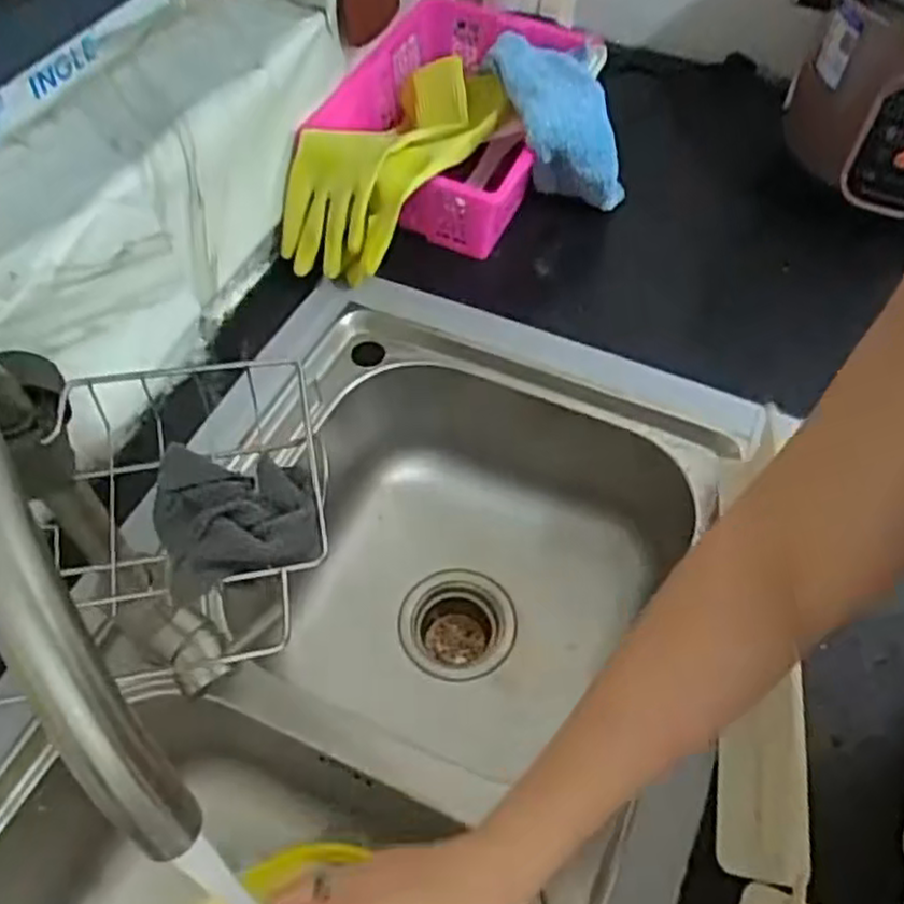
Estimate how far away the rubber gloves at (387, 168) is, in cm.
75.0
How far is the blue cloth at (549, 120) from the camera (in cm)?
77.7
